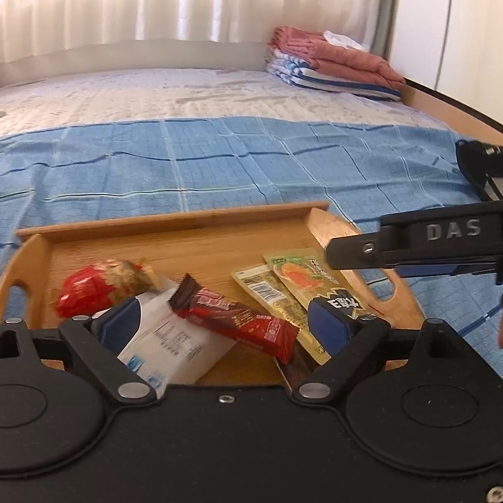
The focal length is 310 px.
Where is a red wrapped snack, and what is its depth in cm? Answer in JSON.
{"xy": [92, 295], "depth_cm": 21.3}
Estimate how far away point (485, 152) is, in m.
0.479
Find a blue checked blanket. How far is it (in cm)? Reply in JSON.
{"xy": [207, 164], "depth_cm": 49.5}
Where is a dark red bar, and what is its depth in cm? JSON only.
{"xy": [237, 324], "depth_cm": 20.3}
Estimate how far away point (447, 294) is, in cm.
29.4
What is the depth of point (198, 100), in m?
0.840
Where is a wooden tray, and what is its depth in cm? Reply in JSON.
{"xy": [187, 224], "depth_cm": 34.0}
